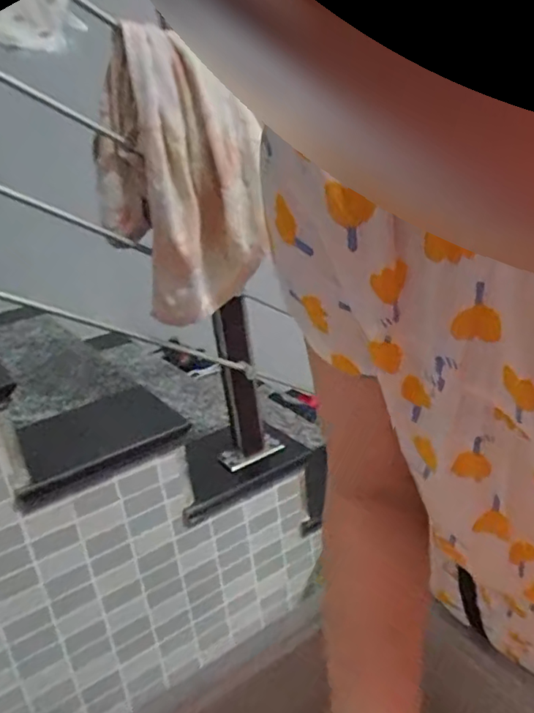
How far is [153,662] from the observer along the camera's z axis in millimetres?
1002

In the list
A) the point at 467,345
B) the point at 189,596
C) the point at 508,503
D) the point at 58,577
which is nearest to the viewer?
the point at 467,345

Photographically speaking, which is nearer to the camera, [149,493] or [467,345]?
[467,345]

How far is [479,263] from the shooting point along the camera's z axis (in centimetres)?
25.4

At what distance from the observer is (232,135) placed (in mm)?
747

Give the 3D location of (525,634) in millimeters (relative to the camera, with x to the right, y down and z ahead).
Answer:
(210, 225, 453)

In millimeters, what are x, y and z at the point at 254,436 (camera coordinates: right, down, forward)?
(-24, 153, 1064)

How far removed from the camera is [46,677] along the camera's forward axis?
0.88 m

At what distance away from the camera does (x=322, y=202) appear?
26.7cm

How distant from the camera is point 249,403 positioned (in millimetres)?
1058

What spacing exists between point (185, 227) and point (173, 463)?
15.62 inches

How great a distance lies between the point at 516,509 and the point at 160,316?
0.61 metres

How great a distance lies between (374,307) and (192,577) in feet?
2.85

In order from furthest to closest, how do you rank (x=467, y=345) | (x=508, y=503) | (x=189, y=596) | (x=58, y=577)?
(x=189, y=596), (x=58, y=577), (x=508, y=503), (x=467, y=345)

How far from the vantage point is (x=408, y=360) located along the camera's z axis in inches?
11.65

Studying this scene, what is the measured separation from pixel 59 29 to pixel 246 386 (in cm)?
62.8

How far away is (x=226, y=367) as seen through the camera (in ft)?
3.31

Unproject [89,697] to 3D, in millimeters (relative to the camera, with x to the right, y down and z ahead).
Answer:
(-297, 570, 934)

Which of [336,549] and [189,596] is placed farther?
[189,596]

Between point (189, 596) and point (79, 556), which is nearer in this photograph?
point (79, 556)

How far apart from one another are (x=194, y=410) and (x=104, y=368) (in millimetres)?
245

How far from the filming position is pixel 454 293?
26.7 centimetres

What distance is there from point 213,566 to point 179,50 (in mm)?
844
